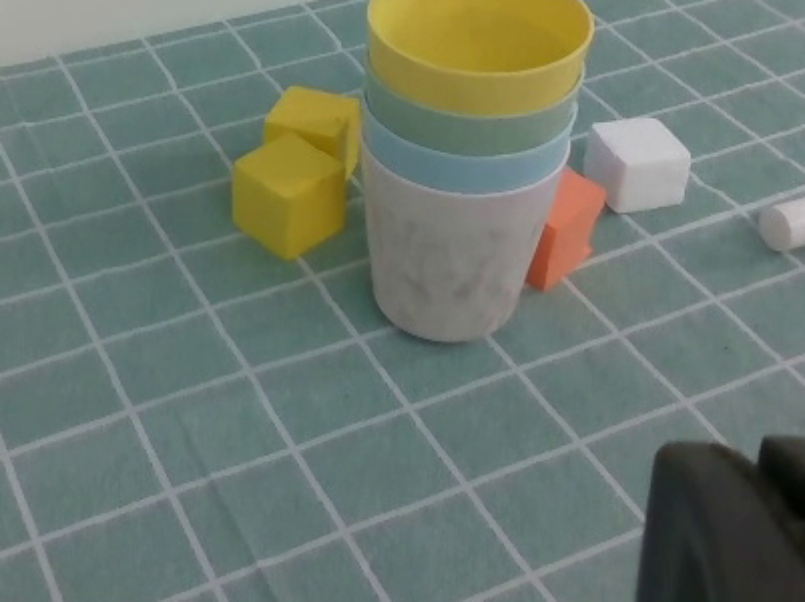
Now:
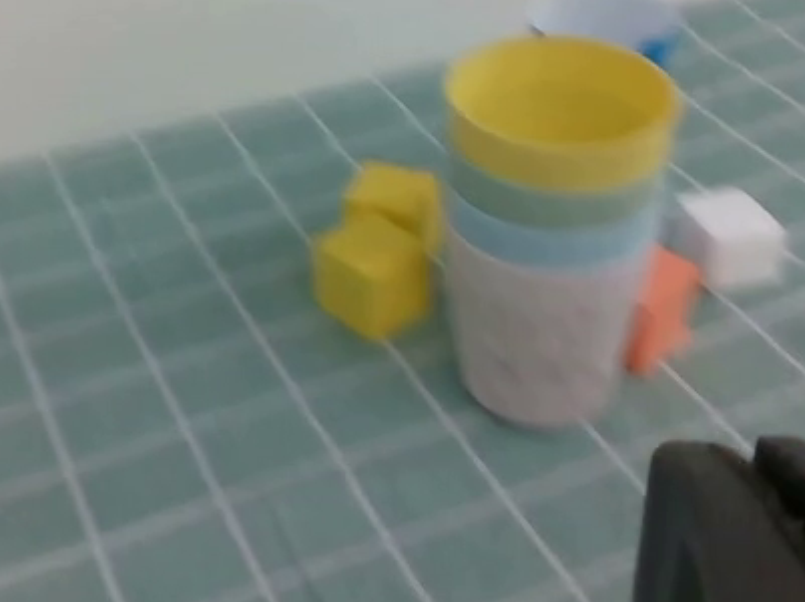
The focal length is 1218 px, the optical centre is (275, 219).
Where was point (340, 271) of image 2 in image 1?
[256, 191]
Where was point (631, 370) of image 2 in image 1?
[537, 288]
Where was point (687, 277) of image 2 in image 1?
[597, 201]
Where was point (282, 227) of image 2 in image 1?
[202, 149]
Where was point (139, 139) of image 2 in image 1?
[62, 60]
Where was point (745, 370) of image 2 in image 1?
[650, 290]
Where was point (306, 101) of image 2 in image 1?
[232, 25]
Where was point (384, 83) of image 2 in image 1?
[312, 9]
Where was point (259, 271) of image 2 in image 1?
[178, 192]
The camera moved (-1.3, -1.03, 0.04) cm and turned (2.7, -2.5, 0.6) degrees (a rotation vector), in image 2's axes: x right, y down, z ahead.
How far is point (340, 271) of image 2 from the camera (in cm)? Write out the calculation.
In image 1: (256, 191)
Lens distortion: small
With the camera's turn undone = (256, 191) rotated by (-2.7, 2.5, -0.6) degrees = (309, 248)
Shift in x = 309 − 340 = -31 px
Pixels from centre = 309 − 275 = 34 px
Depth = (focal length × move right − pixels from centre × move ahead) ÷ shift = (1218 × (-1.3) − 34 × 0.04) ÷ (-31) = (-1583.4 − 1.36) ÷ (-31) = -1584.76 ÷ (-31) = 51.1 cm
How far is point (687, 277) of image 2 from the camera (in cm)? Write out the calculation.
In image 1: (597, 201)
Lens distortion: small
With the camera's turn undone = (597, 201) rotated by (-2.7, 2.5, -0.6) degrees = (655, 255)
Shift in x = 655 − 687 = -32 px
Pixels from centre = 655 − 275 = 380 px
Depth = (focal length × move right − pixels from centre × move ahead) ÷ shift = (1218 × (-1.3) − 380 × 0.04) ÷ (-32) = (-1583.4 − 15.2) ÷ (-32) = -1598.6 ÷ (-32) = 50.0 cm
